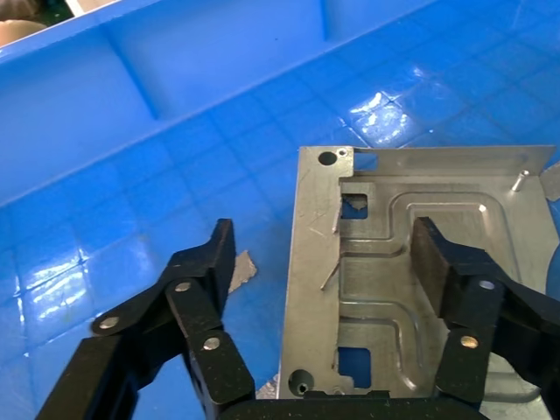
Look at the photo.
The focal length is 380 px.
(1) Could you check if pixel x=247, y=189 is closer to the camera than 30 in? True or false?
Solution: true
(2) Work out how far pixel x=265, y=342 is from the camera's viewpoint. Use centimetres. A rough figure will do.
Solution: about 21 cm
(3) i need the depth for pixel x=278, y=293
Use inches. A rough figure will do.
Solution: about 9 in
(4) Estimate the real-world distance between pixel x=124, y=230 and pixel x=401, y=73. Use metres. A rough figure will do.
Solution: about 0.25 m
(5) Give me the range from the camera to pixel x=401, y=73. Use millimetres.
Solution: about 319 mm
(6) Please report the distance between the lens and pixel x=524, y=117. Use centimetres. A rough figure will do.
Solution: about 27 cm
